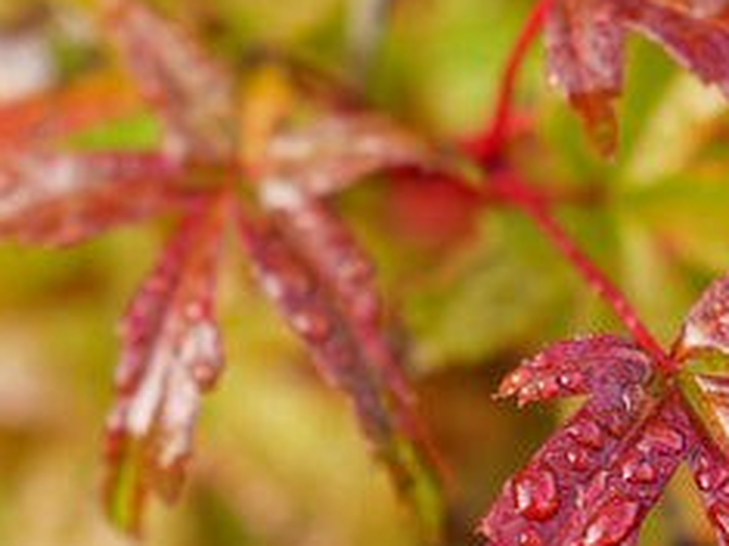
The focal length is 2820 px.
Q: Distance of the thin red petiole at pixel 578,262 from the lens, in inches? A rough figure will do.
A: ~7 inches
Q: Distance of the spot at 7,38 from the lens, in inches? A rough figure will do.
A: ~8 inches
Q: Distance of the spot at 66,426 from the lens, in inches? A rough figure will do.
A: ~9 inches
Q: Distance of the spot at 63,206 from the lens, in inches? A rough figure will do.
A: ~7 inches
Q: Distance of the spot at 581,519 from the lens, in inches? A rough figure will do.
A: ~6 inches
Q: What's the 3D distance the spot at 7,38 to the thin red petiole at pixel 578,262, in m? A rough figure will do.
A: ~0.06 metres
